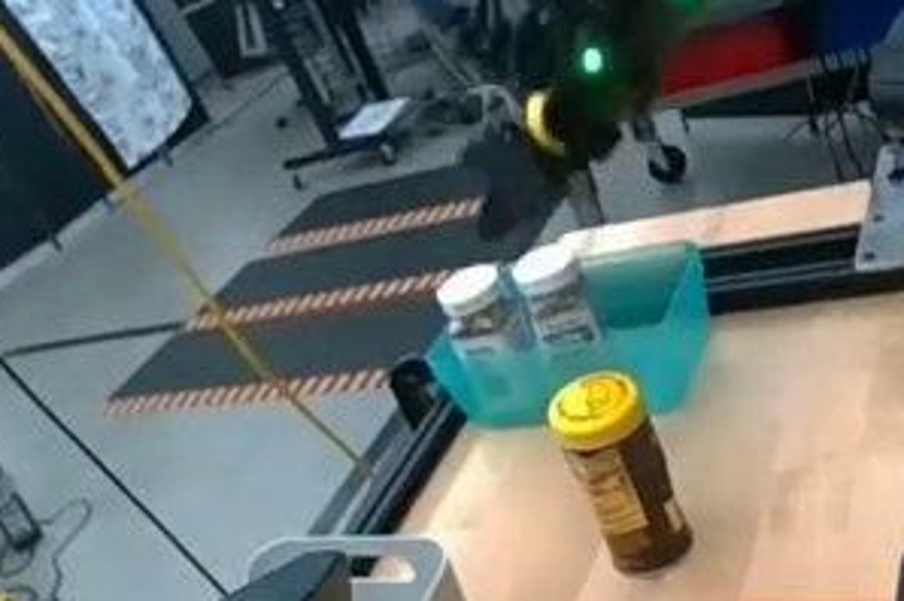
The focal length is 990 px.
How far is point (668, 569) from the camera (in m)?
0.546
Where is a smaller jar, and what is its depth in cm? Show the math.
Location: (477, 305)
Edge pixels: (467, 268), (495, 354)
Size in pixels = √((495 − 467)² + (354 − 268)²) = 90 px
Physical size ≈ 6.3 cm
Depth = focal length × physical size ÷ size in pixels = 990 × 6.3 ÷ 90 = 69.3 cm
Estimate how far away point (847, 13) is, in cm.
218.1
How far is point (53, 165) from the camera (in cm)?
534.1
